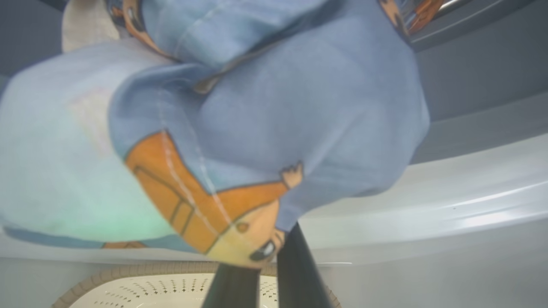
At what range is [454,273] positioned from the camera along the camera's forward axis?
467 mm

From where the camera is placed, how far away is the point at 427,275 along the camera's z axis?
1.456 feet

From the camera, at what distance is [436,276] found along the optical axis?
448 millimetres

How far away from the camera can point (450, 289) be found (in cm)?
43.9

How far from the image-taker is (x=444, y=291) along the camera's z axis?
1.424 feet

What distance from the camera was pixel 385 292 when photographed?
15.59 inches

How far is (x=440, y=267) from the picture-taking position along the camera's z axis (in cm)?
46.5

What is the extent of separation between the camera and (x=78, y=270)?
278mm
